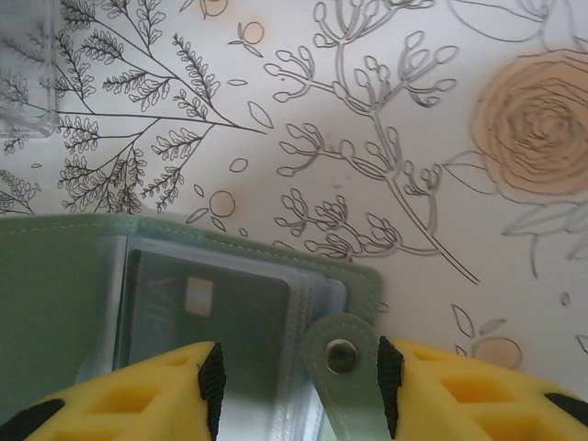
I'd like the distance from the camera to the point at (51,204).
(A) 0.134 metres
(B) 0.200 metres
A
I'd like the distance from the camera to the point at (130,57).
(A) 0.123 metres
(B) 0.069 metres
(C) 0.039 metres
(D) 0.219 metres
A
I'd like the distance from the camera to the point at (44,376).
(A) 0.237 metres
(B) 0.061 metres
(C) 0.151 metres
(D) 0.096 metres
D
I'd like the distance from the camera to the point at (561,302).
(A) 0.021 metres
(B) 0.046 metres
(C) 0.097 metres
C
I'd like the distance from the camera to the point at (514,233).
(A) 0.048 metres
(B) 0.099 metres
B
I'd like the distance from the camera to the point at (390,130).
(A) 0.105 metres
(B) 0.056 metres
A
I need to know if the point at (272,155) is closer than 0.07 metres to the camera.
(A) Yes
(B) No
B
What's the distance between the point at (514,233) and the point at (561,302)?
0.022 metres
